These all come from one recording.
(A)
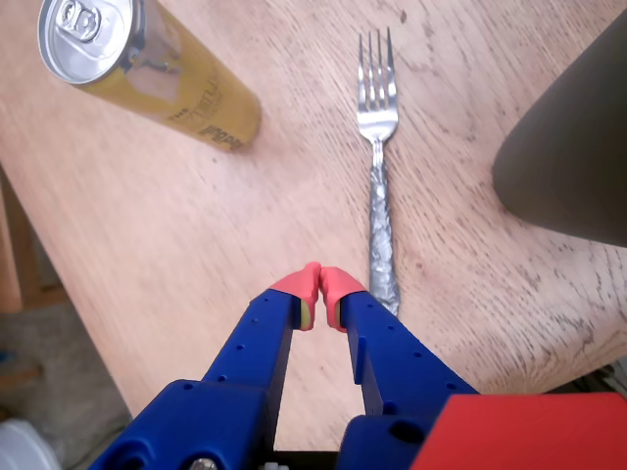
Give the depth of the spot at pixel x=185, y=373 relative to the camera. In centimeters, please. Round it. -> 45
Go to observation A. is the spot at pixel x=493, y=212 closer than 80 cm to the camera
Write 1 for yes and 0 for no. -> 1
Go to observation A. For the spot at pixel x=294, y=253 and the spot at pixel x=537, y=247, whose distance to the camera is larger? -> spot at pixel x=294, y=253
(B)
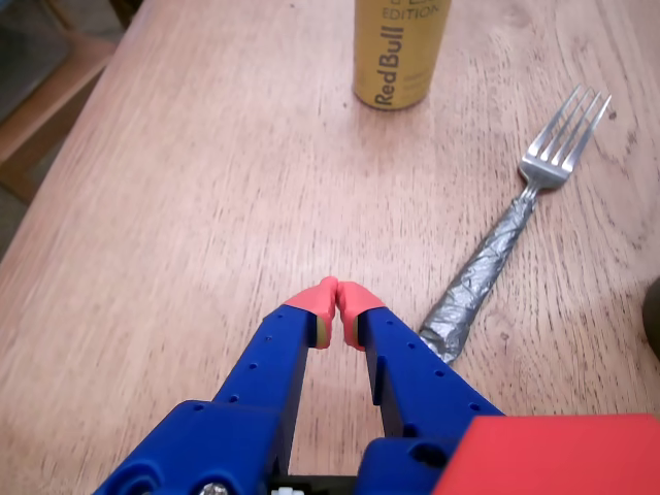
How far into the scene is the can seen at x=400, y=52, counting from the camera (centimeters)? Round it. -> 35
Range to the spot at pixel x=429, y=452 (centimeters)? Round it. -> 10
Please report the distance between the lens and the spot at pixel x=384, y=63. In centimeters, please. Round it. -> 36
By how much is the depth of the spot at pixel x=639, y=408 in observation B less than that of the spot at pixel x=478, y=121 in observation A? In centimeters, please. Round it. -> 8
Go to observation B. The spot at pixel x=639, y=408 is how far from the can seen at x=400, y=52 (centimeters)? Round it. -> 21
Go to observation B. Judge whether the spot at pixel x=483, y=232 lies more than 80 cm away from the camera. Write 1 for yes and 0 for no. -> 0
